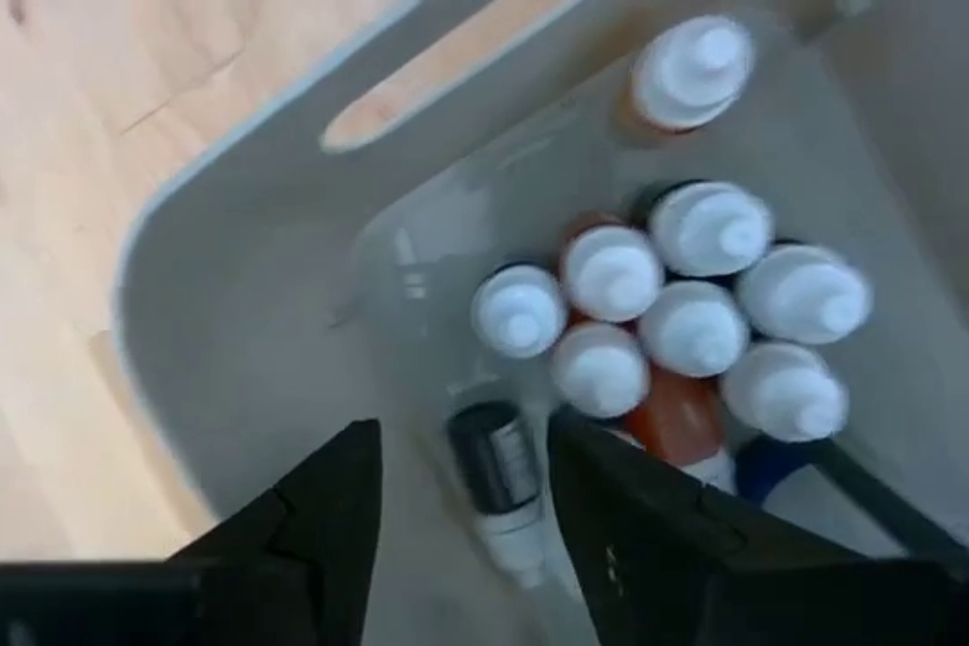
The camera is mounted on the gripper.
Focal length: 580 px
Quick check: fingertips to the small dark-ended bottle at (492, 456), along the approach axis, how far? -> approx. 19 mm
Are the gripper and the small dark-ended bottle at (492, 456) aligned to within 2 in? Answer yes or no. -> yes
